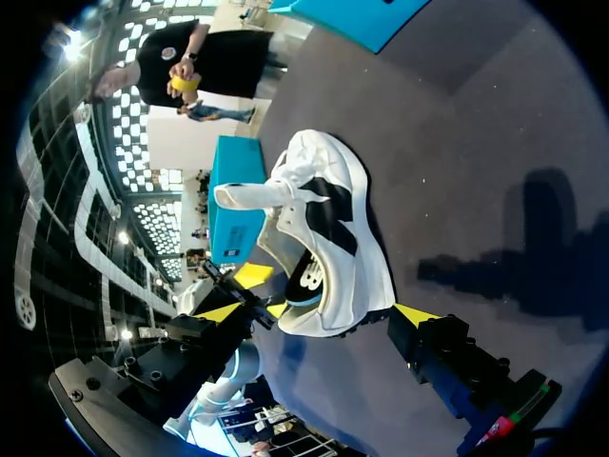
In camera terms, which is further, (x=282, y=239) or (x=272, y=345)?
(x=272, y=345)

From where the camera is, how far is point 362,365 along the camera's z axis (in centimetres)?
25.3

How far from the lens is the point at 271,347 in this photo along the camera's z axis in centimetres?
59.8

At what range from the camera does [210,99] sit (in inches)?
164.10

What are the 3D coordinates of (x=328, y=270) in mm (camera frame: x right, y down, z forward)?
(10, 34, 185)

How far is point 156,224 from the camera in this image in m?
5.603

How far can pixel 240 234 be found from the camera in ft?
1.830

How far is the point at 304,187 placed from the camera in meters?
0.225

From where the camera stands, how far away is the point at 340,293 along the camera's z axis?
183 millimetres

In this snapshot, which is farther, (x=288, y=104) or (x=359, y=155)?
(x=288, y=104)

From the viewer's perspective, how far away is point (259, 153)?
576mm

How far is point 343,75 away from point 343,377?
1.702ft

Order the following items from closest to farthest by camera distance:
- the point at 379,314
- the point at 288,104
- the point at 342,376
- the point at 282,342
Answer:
the point at 379,314, the point at 342,376, the point at 288,104, the point at 282,342

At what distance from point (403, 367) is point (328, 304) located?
140 millimetres

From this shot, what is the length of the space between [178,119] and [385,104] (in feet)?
19.242

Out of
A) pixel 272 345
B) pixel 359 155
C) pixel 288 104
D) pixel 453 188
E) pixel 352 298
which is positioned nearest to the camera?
pixel 453 188

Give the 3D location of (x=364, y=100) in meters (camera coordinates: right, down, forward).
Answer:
(0.065, -0.185, 0.228)

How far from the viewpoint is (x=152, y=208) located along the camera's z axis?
5307 millimetres

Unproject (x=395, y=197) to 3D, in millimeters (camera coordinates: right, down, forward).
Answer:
(86, -40, 208)

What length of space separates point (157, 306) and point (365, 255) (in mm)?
8404

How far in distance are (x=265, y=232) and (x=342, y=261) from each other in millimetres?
97

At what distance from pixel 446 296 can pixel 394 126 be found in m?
0.194

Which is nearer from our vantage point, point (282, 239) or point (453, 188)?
point (453, 188)
